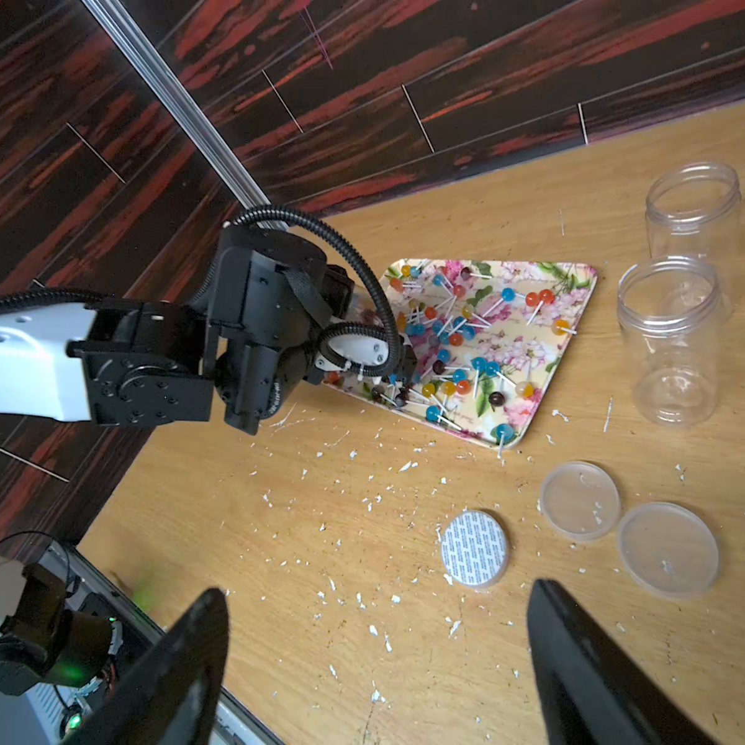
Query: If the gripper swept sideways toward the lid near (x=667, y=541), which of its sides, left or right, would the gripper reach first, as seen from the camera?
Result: left
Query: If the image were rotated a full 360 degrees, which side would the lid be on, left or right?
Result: right
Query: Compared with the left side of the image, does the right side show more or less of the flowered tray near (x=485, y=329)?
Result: more
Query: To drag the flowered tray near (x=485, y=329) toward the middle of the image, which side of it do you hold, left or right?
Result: left
